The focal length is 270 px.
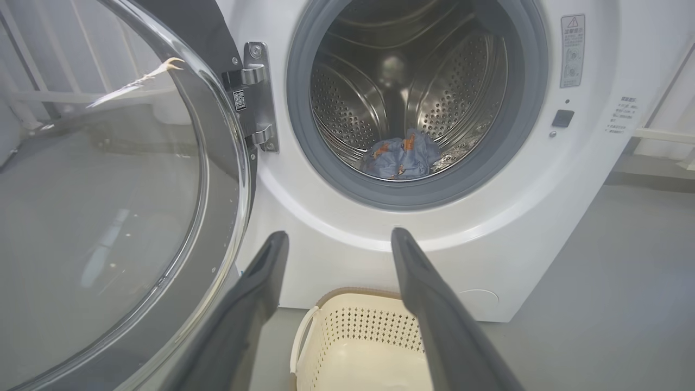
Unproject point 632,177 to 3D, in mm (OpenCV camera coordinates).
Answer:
(1289, -54, 1130)

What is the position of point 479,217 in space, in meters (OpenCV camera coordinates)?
(0.211, 0.045, 0.418)

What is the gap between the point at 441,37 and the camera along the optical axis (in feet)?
1.753

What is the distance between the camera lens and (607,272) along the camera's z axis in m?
0.683

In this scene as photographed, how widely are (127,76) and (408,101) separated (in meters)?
0.595

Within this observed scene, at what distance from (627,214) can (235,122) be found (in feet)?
4.408

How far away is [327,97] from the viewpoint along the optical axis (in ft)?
2.066

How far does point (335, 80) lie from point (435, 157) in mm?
298

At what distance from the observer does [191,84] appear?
7.31 inches

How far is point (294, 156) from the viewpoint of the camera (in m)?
0.387

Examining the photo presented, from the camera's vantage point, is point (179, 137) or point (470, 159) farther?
point (470, 159)

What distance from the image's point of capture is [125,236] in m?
0.216

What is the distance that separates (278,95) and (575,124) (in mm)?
382

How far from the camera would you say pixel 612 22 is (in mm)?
258

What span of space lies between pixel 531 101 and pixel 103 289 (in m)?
0.479

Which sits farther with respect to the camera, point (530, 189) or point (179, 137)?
point (530, 189)

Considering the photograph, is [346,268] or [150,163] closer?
[150,163]

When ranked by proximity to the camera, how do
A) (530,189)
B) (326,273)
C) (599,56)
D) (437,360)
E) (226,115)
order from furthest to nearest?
(326,273) > (530,189) > (599,56) > (226,115) > (437,360)

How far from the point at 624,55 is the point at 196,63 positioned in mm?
417

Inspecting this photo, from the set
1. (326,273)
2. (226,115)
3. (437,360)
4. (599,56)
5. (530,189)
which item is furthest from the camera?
(326,273)

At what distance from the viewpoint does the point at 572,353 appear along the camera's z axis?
502mm

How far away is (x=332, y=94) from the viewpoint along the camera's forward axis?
0.632 meters

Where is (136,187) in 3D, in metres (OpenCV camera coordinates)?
(-0.170, -0.001, 0.209)
